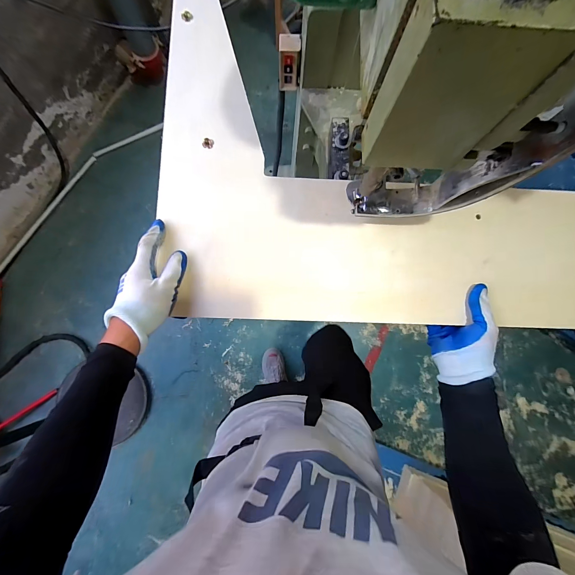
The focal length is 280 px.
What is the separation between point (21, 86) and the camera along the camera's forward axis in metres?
1.141

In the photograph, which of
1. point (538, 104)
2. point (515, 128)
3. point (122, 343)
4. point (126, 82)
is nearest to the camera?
point (538, 104)

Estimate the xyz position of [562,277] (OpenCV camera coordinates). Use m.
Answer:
(0.430, -0.016, 0.441)

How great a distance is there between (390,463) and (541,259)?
1116mm

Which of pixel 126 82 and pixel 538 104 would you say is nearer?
pixel 538 104

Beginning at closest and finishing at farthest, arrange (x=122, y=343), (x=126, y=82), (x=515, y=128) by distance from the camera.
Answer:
(x=515, y=128), (x=122, y=343), (x=126, y=82)

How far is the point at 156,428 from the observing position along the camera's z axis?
1345mm

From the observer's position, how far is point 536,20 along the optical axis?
0.137 metres

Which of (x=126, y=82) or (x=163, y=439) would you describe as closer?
(x=163, y=439)

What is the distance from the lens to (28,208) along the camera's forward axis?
4.622 feet

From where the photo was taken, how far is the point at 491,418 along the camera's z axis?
374mm

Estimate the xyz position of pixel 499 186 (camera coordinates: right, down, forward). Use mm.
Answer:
(236, -113, 316)

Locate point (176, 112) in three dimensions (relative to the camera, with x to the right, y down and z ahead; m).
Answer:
(-0.171, -0.270, 0.437)

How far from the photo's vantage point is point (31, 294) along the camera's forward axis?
1.361 metres

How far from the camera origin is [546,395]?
136.8 cm

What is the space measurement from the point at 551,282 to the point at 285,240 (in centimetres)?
42.0

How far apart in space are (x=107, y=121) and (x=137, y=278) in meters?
1.716

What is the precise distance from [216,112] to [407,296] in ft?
1.353

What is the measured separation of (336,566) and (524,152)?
0.396 metres

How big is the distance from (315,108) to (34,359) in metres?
1.624

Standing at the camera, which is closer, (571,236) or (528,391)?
(571,236)

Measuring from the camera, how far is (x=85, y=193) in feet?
4.739

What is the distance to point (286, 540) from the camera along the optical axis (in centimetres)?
20.6
